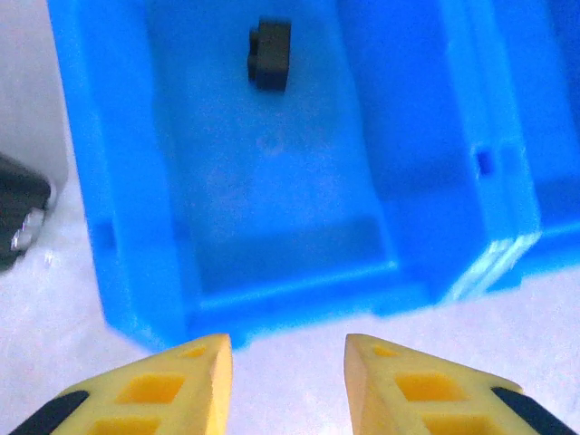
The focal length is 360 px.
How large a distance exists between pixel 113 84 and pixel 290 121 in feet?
0.387

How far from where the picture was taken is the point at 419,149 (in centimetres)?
17.1

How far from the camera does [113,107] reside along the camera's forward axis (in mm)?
144

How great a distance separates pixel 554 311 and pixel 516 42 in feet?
0.635

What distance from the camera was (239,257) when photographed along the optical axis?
0.766ft

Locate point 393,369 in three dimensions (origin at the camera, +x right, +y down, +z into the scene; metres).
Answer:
(0.021, 0.030, 0.070)

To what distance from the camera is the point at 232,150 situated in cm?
23.6

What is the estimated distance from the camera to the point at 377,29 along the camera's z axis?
0.193m

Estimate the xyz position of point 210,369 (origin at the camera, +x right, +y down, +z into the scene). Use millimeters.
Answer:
(-15, 30, 70)

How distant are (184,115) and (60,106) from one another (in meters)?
0.082

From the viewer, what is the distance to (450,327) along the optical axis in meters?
0.244

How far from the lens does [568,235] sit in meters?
0.231

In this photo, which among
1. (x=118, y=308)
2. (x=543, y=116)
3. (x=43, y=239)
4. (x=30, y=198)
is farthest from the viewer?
(x=543, y=116)

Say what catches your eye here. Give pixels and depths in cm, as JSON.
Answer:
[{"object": "blue tray", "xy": [119, 227], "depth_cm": 12.4}]

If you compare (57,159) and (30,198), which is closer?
(30,198)

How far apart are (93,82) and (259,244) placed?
0.136 m

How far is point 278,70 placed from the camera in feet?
0.689
